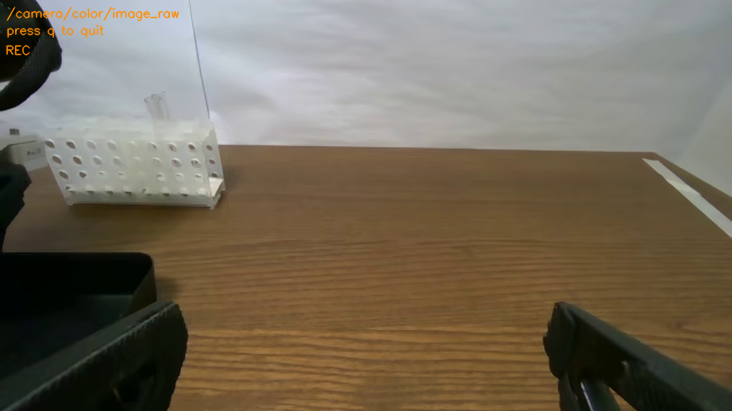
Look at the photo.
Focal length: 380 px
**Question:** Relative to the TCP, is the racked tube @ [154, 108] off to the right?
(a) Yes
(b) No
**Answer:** (b) No

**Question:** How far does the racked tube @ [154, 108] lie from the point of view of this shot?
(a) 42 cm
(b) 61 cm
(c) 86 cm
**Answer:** (a) 42 cm

